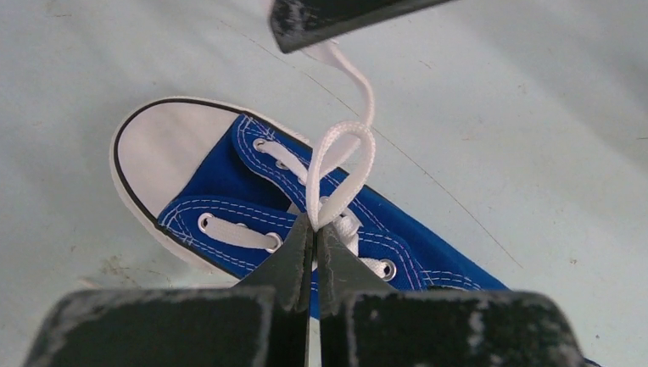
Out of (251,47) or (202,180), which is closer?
(202,180)

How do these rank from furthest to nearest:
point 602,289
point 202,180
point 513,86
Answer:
point 513,86
point 602,289
point 202,180

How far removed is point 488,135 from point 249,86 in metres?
0.167

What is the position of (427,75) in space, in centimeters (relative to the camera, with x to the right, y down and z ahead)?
(7.4, -7.8, 26.2)

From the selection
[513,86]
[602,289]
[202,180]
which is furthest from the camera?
[513,86]

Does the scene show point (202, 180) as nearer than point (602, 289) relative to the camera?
Yes

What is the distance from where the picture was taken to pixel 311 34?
11.3cm

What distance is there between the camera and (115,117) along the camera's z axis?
0.225 metres

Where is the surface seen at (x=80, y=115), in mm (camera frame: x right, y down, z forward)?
(-151, -42, 223)

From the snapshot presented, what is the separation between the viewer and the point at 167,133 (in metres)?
0.185

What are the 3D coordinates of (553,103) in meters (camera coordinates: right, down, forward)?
(0.170, -0.059, 0.268)

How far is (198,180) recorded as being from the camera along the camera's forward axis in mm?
177

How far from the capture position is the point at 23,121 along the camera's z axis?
0.218 m

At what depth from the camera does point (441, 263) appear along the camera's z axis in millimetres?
167

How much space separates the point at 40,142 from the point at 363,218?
0.647ft

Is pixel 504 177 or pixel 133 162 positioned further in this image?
pixel 504 177

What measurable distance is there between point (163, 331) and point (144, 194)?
6.51 inches

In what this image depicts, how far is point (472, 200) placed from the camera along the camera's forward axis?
238 mm

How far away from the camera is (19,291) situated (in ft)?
0.628

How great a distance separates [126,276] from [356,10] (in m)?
0.183

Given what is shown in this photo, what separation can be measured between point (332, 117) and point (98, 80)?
0.153 meters

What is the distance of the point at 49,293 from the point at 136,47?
15.9 centimetres

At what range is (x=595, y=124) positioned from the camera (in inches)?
10.53
